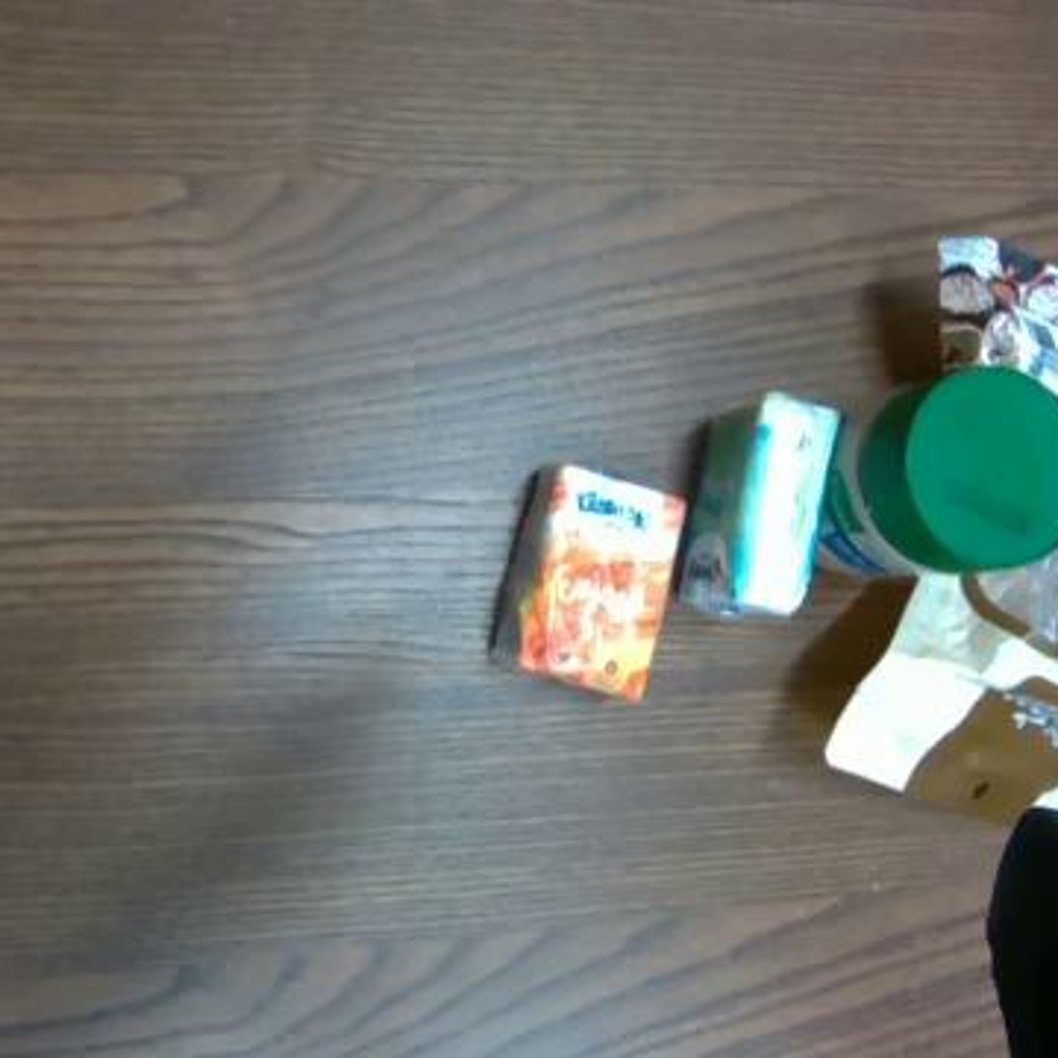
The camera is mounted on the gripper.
The physical width of the packet at (601, 533) comes out to 5.5 centimetres.
